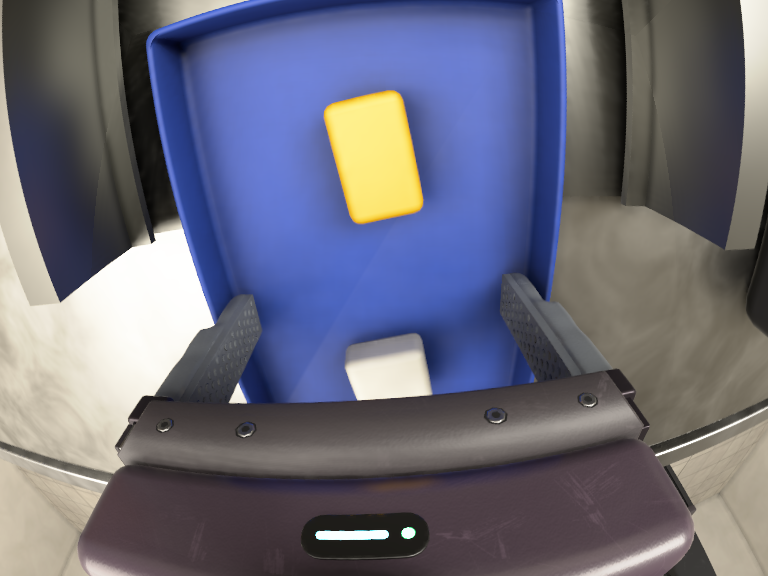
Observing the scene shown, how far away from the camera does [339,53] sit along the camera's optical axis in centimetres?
11.4

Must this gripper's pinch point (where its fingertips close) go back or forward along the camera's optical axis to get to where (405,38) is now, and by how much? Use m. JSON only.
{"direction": "back", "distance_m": 0.052}

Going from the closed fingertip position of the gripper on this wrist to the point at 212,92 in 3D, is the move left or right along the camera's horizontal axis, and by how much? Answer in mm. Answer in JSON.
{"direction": "left", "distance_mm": 62}

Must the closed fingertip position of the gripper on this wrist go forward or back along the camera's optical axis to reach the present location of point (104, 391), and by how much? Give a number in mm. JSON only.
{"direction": "forward", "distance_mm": 39}

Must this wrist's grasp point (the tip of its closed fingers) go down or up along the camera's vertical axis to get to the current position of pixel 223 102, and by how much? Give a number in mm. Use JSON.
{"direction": "up", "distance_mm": 77}

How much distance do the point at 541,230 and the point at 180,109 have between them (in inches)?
5.81

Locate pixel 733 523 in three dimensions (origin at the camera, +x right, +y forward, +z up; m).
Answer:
(3.732, 2.119, -2.515)

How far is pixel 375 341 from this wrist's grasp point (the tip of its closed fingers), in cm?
1.9

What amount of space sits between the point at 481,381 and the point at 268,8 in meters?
0.194

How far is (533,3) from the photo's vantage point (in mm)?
99

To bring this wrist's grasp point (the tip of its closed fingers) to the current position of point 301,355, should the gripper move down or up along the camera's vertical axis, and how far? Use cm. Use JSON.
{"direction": "down", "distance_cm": 2.7}

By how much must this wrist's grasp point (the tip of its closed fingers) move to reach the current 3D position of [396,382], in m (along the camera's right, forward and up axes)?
(0.008, 0.001, -0.036)

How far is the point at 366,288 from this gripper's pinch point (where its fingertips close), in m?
0.009

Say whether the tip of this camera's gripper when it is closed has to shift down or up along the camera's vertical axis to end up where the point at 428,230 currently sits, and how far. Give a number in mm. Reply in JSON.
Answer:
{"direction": "up", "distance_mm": 30}

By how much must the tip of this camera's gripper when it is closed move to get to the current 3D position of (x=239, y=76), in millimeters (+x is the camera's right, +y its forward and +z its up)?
(-51, -48, 85)

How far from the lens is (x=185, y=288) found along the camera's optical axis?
0.548 feet

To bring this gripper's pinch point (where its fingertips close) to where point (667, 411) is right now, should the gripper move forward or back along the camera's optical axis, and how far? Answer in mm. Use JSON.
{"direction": "forward", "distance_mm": 59}

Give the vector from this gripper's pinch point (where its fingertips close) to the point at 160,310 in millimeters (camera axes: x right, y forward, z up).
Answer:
(-116, 9, -5)

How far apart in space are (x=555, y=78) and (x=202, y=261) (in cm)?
14.5

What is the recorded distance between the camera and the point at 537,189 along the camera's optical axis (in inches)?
5.38
